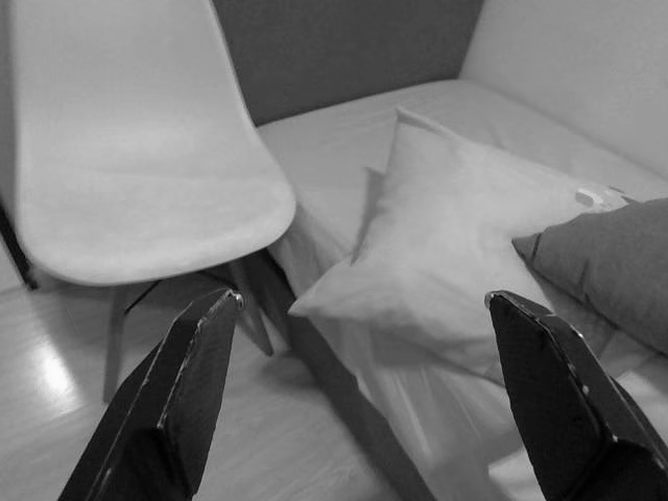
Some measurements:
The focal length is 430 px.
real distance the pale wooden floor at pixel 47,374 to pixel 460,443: 82.4 cm
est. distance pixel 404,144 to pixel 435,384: 37.0 cm
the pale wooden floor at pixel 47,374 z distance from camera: 87.9 cm
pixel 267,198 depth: 75.7 cm
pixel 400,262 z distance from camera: 52.5 cm
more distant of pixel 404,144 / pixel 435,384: pixel 404,144
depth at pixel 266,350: 99.4 cm
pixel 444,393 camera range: 56.9 cm
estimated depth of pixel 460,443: 56.7 cm
